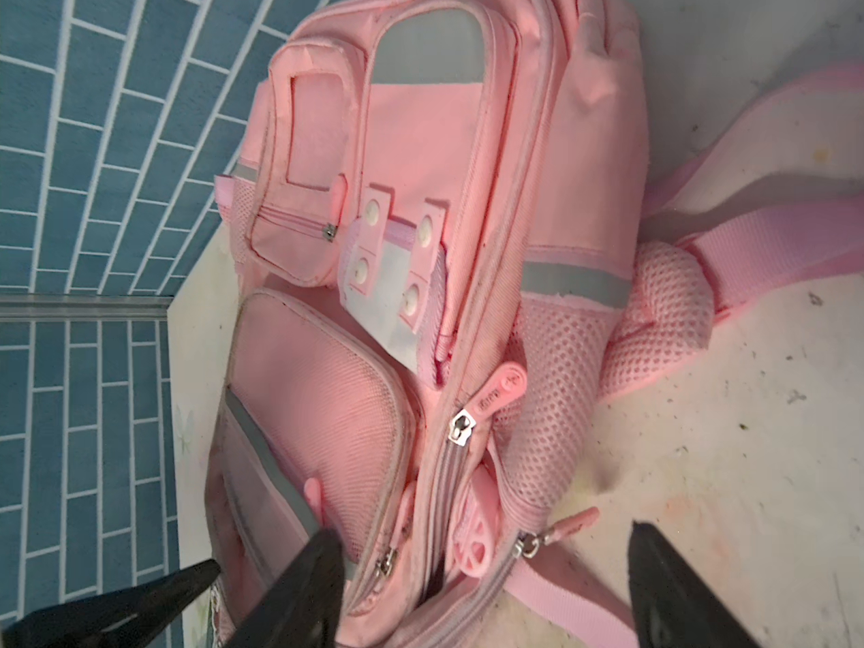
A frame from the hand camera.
**Question:** Sideways move to line up with the bag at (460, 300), please. In mm, please. Return JSON. Positive means left.
**Answer:** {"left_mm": 5}

**Question:** Which horizontal and vertical shift centers the end effector on the strap at (569, 610) (mm)? Return JSON. Positive means left and up.
**Answer:** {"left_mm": -44, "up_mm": -132}

**Question:** Along the tool's pointing axis, how far past the tip is the strap at (569, 610) (mm)? Return JSON.
**Answer:** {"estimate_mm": 65}

**Question:** how far do I still have to push forward to be even with the bag
In mm, please. Return JSON.
**Answer:** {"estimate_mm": 102}

